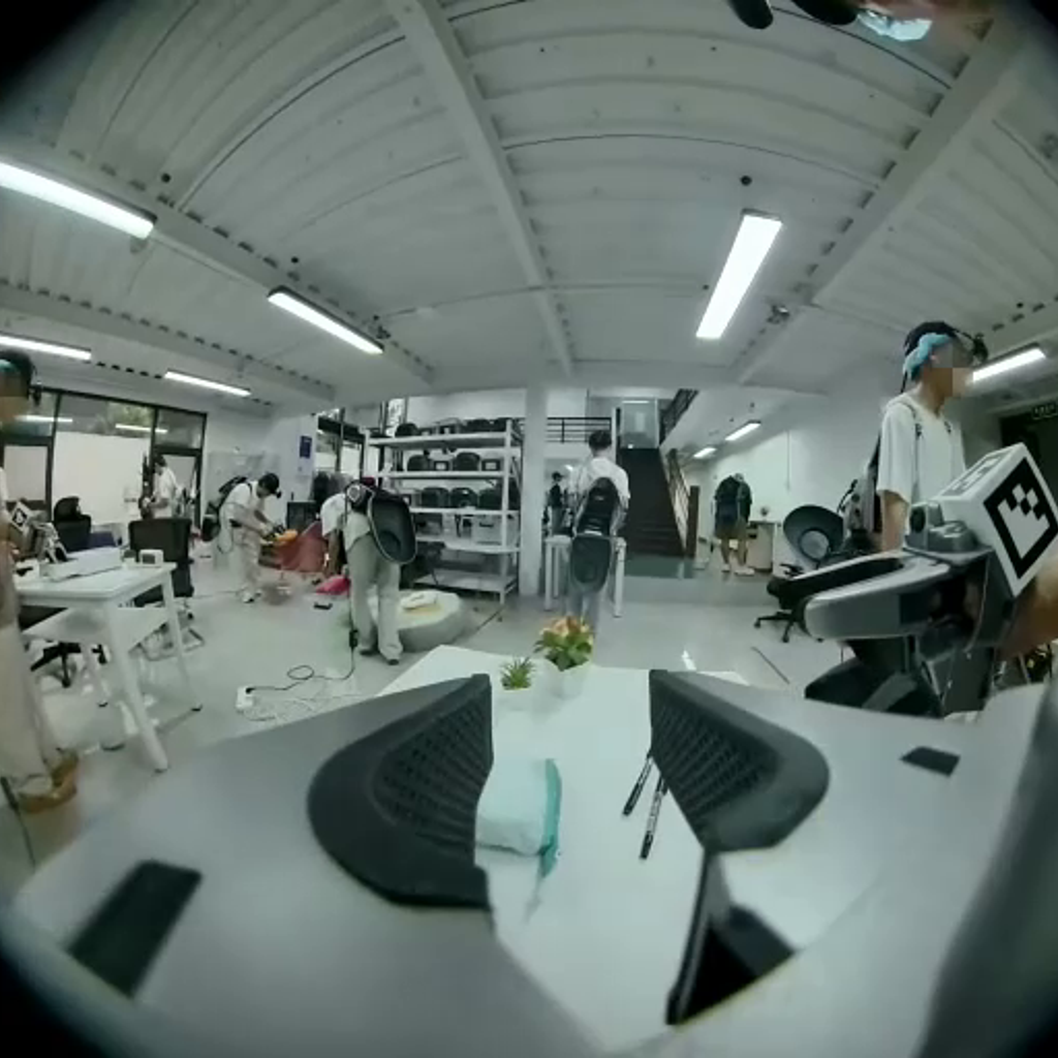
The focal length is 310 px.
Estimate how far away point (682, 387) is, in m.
3.32
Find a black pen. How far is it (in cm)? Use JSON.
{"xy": [658, 794], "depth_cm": 31.4}
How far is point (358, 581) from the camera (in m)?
1.75
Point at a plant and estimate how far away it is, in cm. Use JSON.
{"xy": [567, 641], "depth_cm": 53.2}
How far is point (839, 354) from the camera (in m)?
2.39
